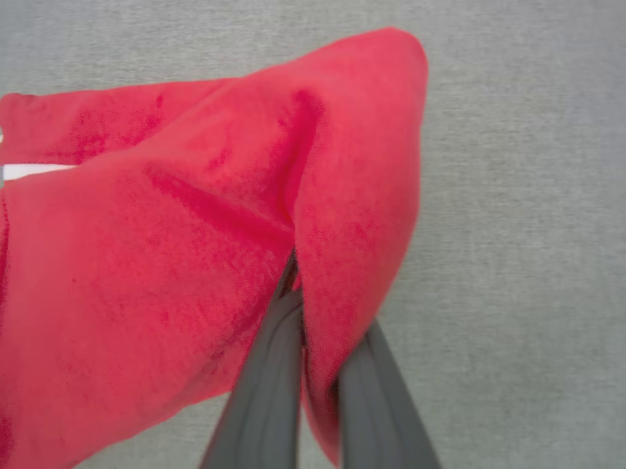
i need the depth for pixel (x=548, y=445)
About 14.9 centimeters.
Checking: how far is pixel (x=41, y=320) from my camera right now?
About 16.7 centimeters.
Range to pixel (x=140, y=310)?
About 15.9 centimeters.
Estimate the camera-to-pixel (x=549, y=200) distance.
About 15.9 centimeters.
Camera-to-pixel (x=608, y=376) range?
About 14.8 centimeters.
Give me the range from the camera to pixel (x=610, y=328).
About 15.0 centimeters.
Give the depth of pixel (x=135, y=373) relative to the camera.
About 15.7 centimeters.
